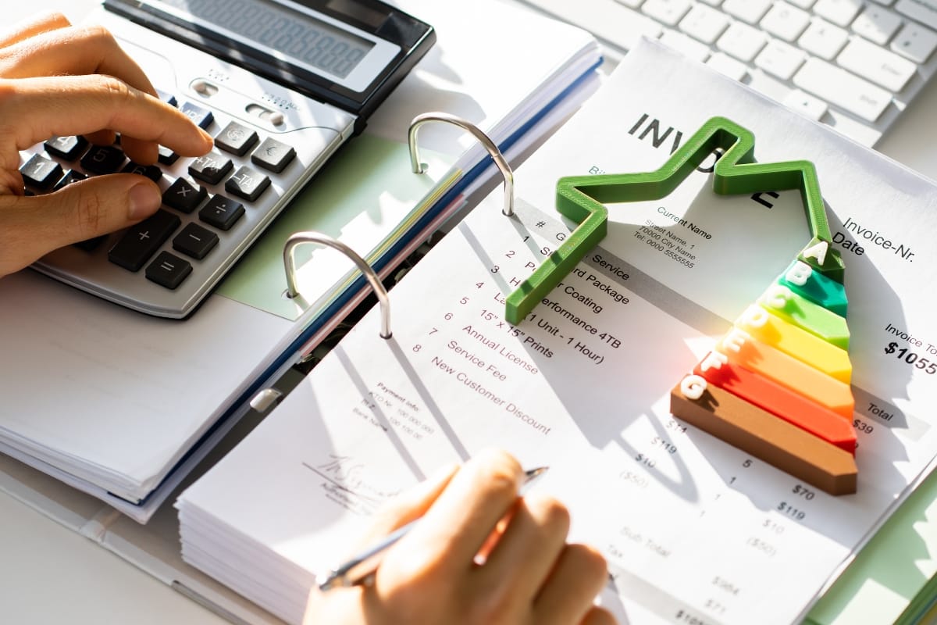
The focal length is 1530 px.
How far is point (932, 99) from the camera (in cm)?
78.8
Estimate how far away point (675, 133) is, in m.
0.72
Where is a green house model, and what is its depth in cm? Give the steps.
Position in the image: (769, 337)
Opposite edges: (643, 173), (853, 491)
Span in pixels = √((853 - 643)² + (491 - 173)²) = 381 px
Real span ≈ 15.9 cm
Distance = focal length · real span / span in pixels = 1530 · 15.9 / 381 = 63.9 cm
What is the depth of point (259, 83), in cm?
75.5
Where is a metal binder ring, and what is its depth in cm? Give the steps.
Position in the image: (346, 252)
Opposite edges: (286, 240), (390, 305)
Span in pixels = √((390 - 286)² + (305 - 240)²) = 123 px
Real span ≈ 5.2 cm
Distance = focal length · real span / span in pixels = 1530 · 5.2 / 123 = 64.7 cm
